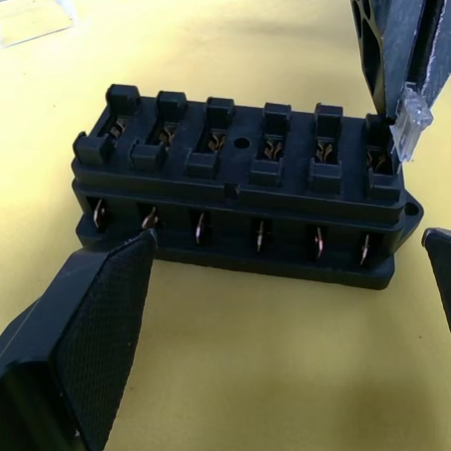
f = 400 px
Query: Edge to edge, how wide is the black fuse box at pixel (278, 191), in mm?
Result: I'd say 50 mm.
